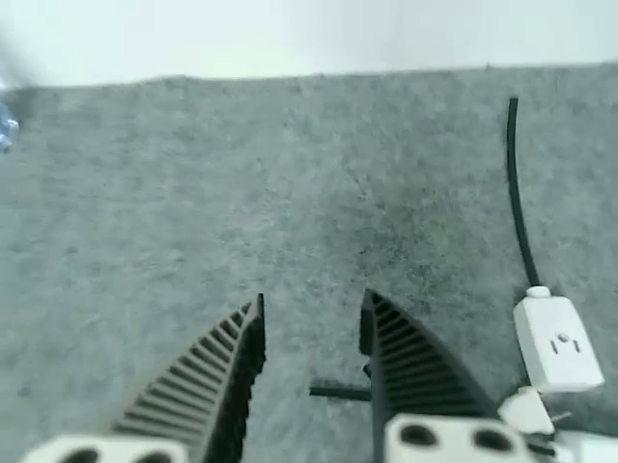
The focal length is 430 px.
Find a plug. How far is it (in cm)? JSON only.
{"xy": [561, 361], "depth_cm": 23.4}
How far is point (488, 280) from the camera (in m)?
0.275
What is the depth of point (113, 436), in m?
0.076
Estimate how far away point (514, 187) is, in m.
0.295
